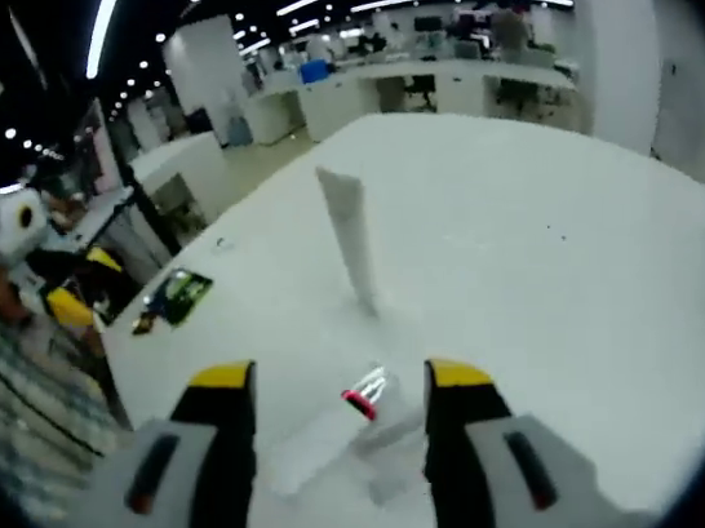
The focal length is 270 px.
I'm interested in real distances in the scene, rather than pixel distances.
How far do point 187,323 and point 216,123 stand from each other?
4.387 m

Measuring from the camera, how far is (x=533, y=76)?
1413mm

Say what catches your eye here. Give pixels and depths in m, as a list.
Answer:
- green-and-black sachet (177,297): 0.426 m
- tube (351,235): 0.248 m
- red-banded bottle (364,398): 0.223 m

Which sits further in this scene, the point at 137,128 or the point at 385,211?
the point at 137,128

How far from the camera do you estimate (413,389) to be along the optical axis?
0.251m

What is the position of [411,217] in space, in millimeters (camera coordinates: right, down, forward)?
(99, -77, 443)

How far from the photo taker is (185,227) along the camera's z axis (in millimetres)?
1937

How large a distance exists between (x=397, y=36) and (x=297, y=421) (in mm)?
6154

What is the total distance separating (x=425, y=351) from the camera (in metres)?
0.278

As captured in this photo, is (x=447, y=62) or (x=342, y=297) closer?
(x=342, y=297)

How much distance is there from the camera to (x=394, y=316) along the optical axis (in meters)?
0.320

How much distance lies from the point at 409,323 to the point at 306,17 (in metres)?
6.684

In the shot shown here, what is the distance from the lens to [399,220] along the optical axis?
0.446 m

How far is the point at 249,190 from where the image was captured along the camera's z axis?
234.5 centimetres

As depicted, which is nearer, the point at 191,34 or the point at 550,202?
the point at 550,202

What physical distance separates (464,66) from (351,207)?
2618 mm

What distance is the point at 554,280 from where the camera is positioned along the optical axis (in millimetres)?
287

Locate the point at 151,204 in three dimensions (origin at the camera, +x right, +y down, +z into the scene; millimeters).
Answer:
(-617, -171, 650)
